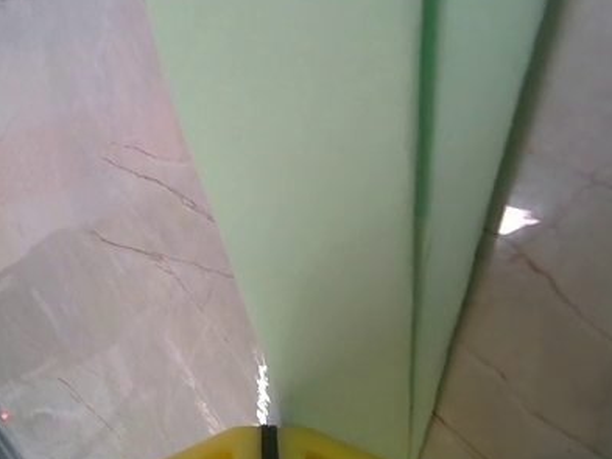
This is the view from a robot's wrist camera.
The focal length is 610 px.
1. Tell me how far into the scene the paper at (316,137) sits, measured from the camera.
It's about 6.7 cm away.
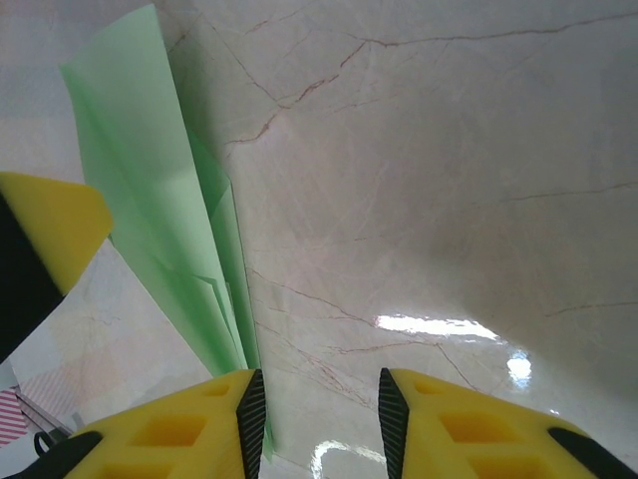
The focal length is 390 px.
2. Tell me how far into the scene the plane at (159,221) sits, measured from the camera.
It's about 17.8 cm away.
